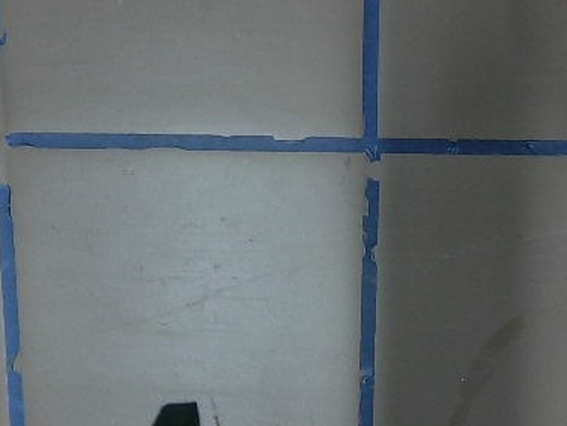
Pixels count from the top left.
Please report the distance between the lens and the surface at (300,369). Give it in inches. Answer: 19.1 inches
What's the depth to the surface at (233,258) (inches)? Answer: 18.6 inches
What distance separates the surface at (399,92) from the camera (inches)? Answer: 17.3 inches
